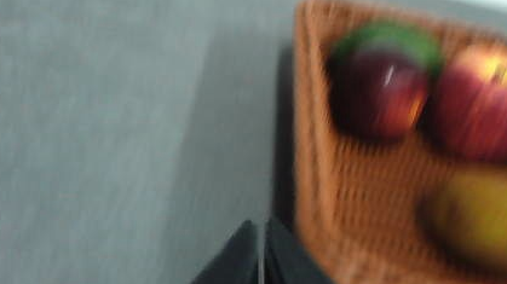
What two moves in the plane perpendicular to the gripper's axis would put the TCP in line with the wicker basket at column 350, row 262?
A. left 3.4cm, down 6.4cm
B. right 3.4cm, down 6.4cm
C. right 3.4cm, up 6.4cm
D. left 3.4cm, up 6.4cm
B

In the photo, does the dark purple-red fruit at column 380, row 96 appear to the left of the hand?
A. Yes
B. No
B

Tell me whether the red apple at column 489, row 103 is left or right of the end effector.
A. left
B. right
B

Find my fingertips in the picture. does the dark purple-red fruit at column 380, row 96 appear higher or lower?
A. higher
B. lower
A

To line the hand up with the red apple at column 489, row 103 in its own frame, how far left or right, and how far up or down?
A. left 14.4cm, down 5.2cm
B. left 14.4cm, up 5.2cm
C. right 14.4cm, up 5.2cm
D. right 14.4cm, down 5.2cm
D

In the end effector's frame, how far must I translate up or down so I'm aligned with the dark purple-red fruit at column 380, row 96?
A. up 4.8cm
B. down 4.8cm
B

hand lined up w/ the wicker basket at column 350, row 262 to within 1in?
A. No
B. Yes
A

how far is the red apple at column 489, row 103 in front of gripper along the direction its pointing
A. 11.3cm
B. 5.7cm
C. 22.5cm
C

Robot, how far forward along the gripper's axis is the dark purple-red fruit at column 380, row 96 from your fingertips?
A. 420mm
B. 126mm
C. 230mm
C

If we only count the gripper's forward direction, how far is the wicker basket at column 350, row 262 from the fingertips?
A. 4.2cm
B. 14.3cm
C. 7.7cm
C

